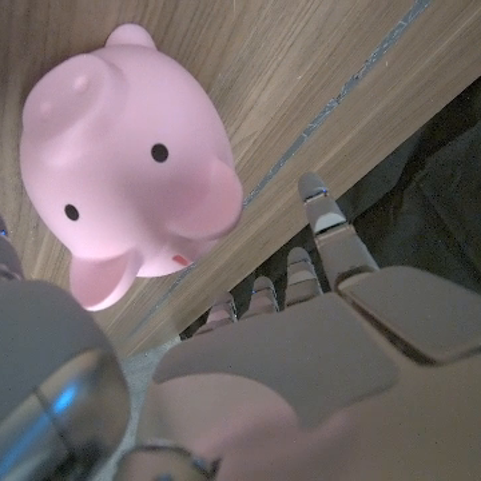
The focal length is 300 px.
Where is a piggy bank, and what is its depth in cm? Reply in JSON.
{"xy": [128, 159], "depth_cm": 13.2}
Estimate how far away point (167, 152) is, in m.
0.135
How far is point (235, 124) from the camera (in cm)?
27.6
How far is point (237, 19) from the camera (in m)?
0.194
